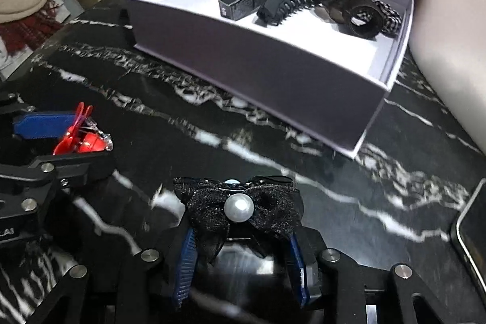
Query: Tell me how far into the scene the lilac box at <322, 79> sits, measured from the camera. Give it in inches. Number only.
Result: 4.8
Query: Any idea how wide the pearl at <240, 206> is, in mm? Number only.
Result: 12
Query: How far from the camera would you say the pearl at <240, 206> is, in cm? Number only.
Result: 9.4
